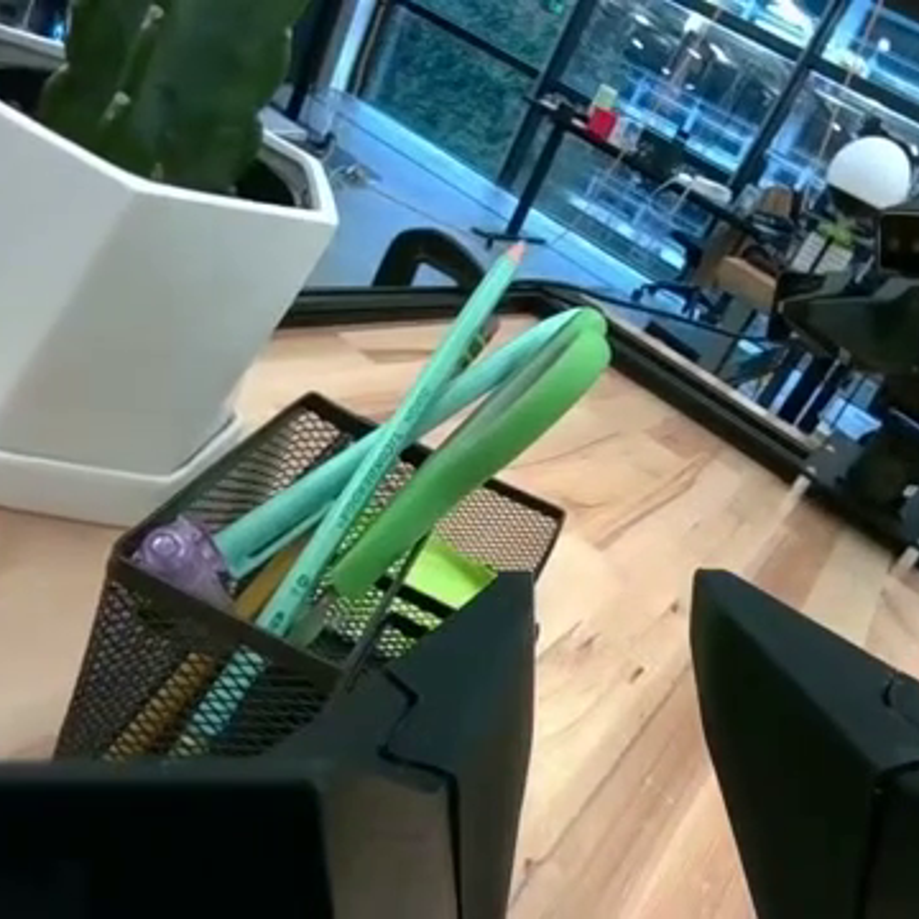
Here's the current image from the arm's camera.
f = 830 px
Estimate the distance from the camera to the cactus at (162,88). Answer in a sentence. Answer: The depth at the cactus at (162,88) is 26.6 cm.
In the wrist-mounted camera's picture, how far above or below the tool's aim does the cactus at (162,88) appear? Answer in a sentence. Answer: On the wrist cam picture, the cactus at (162,88) is away from where the fingers aim, vertically, by 8.0 cm up.
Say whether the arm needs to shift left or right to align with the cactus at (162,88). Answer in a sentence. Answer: To line up with the cactus at (162,88), the gripper must shift left.
